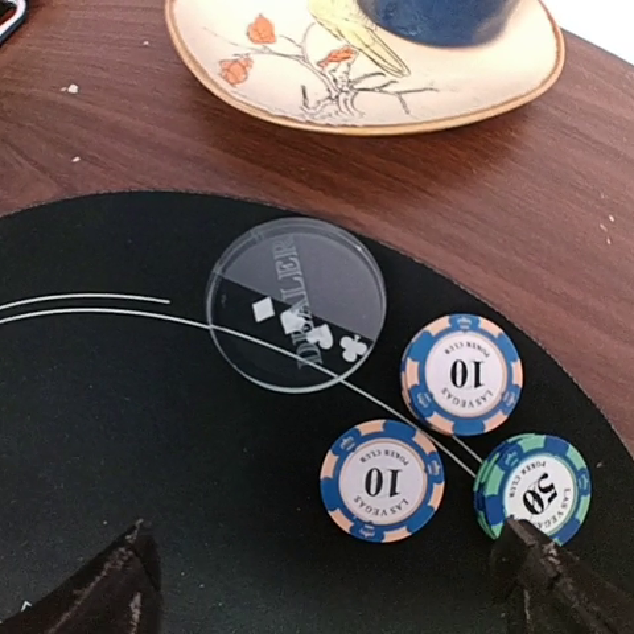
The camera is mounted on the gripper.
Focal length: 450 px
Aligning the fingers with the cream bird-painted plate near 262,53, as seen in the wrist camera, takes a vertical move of 12.5 cm up.
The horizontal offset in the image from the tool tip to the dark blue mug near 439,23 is 5.0 cm to the right.
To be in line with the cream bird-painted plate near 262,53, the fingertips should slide 3.1 cm to the left.
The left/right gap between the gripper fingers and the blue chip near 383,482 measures 1.7 cm to the right.
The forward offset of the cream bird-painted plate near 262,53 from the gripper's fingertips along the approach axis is 15.5 cm.
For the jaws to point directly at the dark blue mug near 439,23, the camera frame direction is up.
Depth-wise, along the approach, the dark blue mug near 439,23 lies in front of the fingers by 14.5 cm.
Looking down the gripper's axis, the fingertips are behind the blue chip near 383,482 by 3.9 cm.
